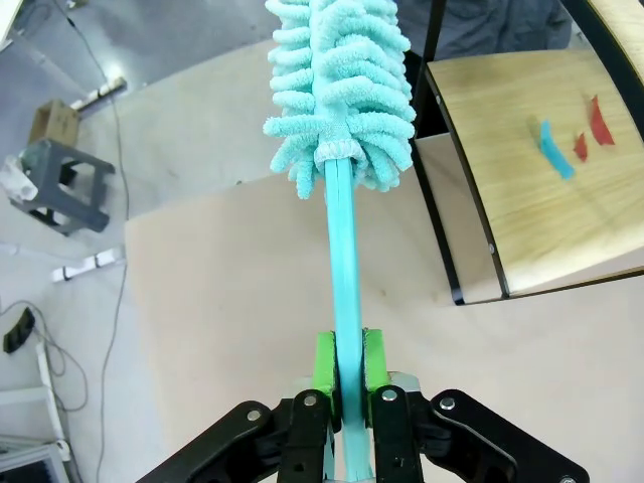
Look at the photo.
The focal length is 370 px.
Depth reading at point 292,347? I need it in m. Tell me briefly.
Depth: 0.403m.
What is the depth value of point 220,279? I need it in m. Tell me briefly.
Depth: 0.427m.
How far into the scene is point 29,127, counting from the camera? I need it in m. Tell me briefly.
Close to 1.676m.
